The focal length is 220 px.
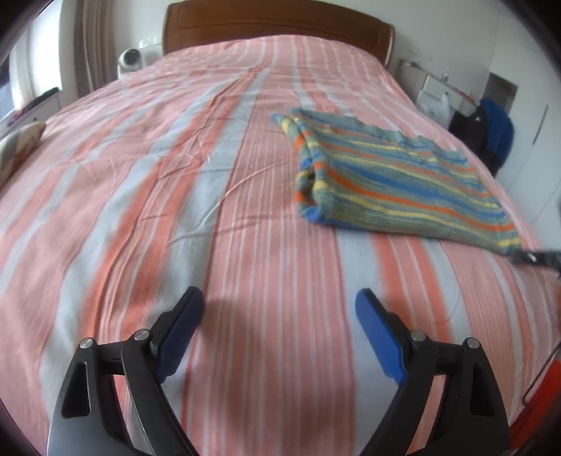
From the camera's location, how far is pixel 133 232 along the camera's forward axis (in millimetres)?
115

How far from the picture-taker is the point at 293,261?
0.119m

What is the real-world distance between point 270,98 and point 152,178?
0.293 metres

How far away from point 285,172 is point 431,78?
5.455 ft

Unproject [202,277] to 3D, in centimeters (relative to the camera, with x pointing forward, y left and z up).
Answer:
(10.5, 3.9, -2.3)

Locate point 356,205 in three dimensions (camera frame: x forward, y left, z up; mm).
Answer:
(154, -58, 20)

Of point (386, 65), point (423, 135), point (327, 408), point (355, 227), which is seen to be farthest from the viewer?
point (386, 65)

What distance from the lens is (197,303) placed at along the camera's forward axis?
90 millimetres

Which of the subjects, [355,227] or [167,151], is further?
[167,151]

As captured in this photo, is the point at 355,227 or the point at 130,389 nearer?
the point at 130,389

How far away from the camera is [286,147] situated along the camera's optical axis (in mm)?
210

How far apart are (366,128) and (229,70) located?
574mm

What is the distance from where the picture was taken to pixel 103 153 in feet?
0.565

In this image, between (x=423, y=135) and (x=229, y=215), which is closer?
(x=229, y=215)

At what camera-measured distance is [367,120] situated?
0.368 m

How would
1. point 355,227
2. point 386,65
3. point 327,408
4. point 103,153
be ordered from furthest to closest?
point 386,65 → point 103,153 → point 355,227 → point 327,408

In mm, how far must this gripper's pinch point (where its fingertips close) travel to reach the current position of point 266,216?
46

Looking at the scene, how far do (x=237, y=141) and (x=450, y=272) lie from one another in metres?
0.232

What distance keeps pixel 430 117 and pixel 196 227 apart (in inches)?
69.88

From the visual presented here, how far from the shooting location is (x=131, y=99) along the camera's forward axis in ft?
1.047

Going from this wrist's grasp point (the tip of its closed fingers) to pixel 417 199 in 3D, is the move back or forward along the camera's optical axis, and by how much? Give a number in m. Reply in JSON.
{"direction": "forward", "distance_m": 0.057}

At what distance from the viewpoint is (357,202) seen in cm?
15.7

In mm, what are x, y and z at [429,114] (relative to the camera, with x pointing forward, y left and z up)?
(1135, -1111, 870)

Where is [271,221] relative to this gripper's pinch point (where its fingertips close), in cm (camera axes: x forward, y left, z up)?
(0.6, 0.4, 4.2)

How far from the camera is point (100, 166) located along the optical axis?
0.512 feet

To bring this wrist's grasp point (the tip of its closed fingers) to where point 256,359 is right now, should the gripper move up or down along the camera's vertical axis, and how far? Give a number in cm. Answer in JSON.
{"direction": "down", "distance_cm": 2.1}

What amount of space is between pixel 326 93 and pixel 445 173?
35.8cm
